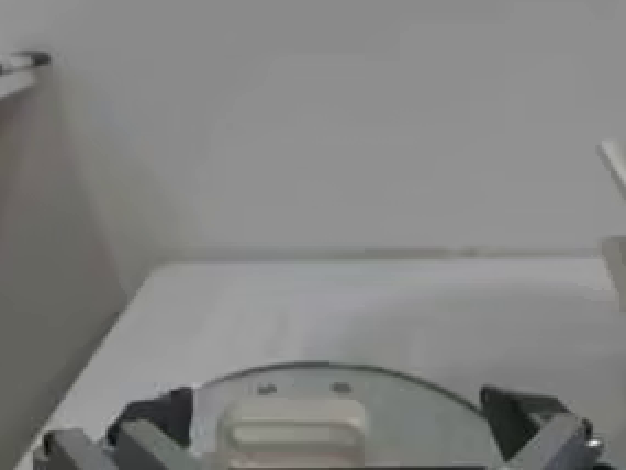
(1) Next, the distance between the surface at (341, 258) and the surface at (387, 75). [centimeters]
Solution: approx. 18.8 cm
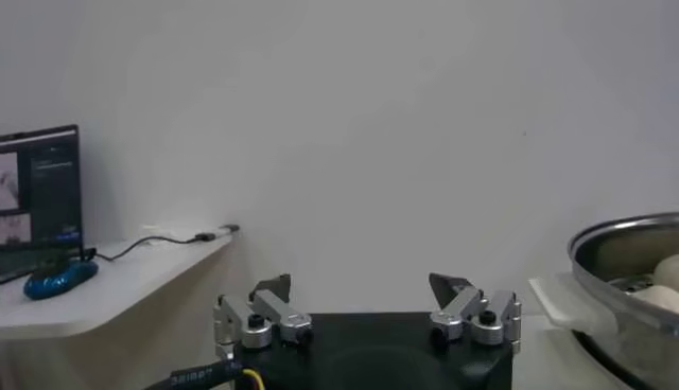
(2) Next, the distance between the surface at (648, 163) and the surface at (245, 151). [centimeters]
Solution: approx. 68.8 cm
